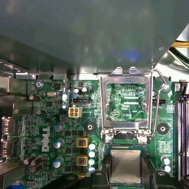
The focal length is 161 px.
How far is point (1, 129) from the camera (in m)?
0.116
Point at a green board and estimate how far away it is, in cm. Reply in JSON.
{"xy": [48, 121], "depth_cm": 16.9}
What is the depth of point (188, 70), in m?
0.175
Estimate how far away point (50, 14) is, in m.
0.068
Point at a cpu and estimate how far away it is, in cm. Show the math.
Position in the image: (126, 167)
Opposite edges: (125, 183), (126, 150)
Size in the image = √((126 - 125)² + (183 - 150)²) = 33 px
Actual size ≈ 3.2 cm
Depth = focal length · actual size / size in the image = 161 · 3.2 / 33 = 15.6 cm
